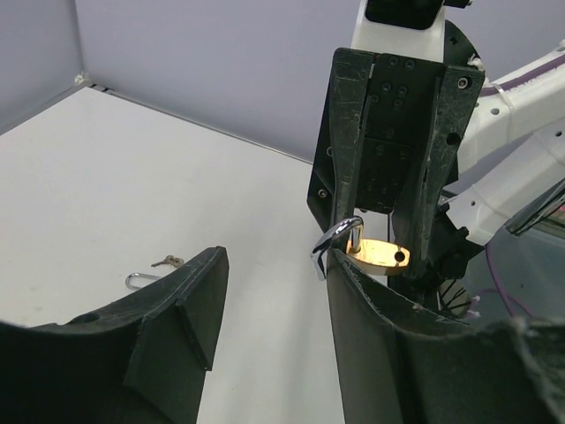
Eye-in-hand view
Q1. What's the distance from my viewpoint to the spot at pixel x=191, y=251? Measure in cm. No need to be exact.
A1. about 51 centimetres

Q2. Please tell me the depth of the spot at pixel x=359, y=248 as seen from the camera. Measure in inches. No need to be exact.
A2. about 6 inches

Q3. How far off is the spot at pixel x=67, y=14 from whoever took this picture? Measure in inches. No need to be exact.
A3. about 27 inches

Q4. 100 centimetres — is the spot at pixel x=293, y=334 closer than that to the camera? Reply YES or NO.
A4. YES

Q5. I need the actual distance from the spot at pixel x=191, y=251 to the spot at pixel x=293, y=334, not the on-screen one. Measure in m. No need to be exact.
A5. about 0.19 metres

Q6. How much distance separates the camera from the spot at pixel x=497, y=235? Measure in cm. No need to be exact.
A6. about 74 centimetres

